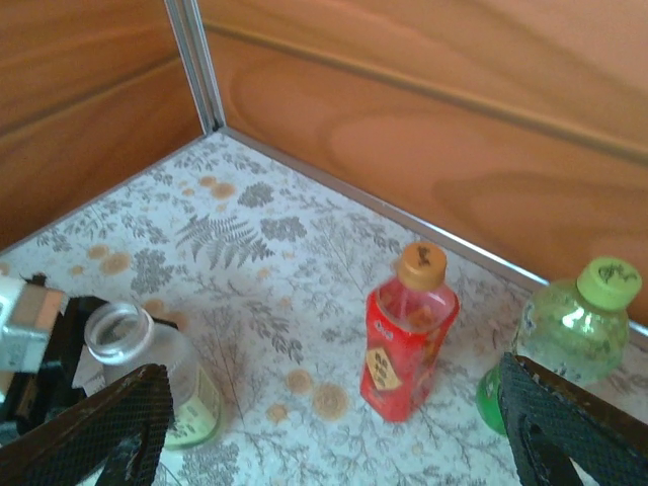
Query: Is nudging the green bottle near x=567, y=334 to the left in the camera frame the way to close the gap between it and the gripper?
Result: Yes
Query: Along the camera's left-right direction, which way would the red bottle near x=407, y=349 have to move to get farther from the yellow-green cap near x=605, y=281: left or right?
Result: Left
Query: If the image were spun a whole turn in its own plane, would the orange cap near x=422, y=265 lie to the left or right of the green bottle near x=567, y=334?
Result: Left
Query: Which sideways nudge to the yellow-green cap near x=605, y=281 is the risky one with the orange cap near x=422, y=265 nearby, left or right from the camera's view?
Result: Left
